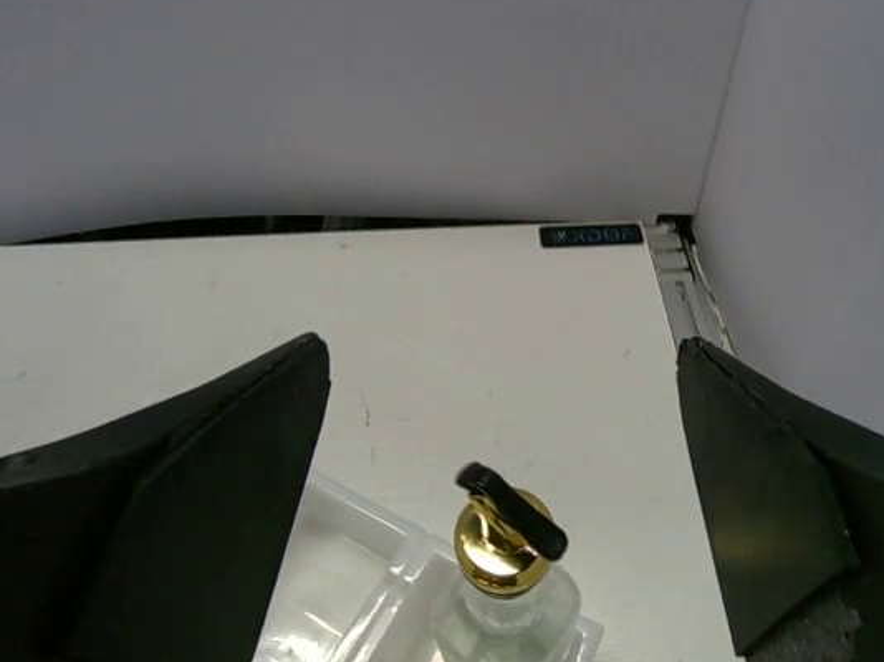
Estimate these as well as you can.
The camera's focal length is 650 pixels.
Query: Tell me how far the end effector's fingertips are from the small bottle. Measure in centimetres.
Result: 13.4 cm
